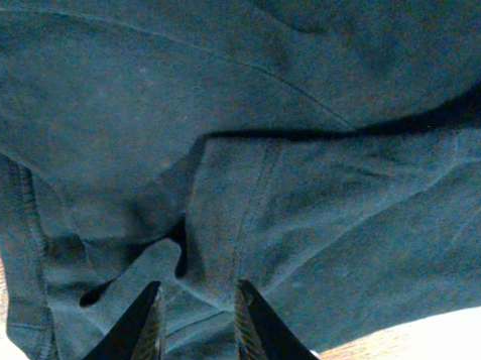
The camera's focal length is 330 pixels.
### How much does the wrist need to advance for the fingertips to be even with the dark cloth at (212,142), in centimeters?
Close to 4.3 cm.

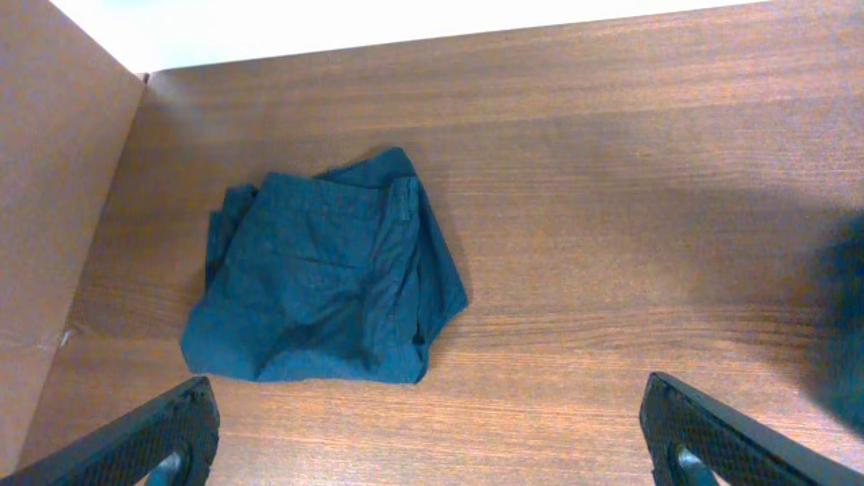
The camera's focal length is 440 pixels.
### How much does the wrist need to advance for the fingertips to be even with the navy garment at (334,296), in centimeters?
Close to 33.0 cm.

